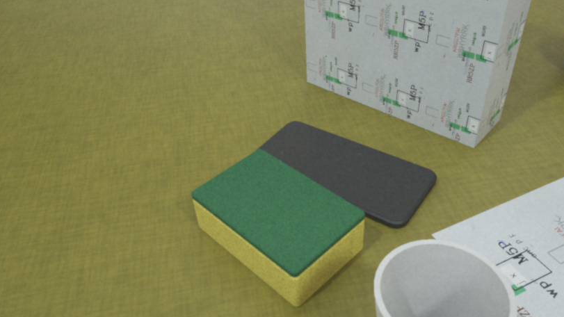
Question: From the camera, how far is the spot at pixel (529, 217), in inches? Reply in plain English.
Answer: Close to 15.2 inches.

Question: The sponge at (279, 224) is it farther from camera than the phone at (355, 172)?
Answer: No

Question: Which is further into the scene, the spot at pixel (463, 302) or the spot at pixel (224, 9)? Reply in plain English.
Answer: The spot at pixel (224, 9) is the more distant one.

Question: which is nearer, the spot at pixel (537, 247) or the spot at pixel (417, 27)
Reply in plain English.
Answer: It's the spot at pixel (537, 247).

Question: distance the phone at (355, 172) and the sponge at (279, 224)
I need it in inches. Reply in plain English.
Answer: Roughly 4.4 inches.

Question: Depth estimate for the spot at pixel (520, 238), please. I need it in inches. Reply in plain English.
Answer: 14.6 inches or so.

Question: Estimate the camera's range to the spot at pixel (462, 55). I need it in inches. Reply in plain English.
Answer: 16.3 inches or so.

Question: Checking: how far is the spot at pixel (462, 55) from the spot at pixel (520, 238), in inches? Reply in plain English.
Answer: Just about 6.1 inches.

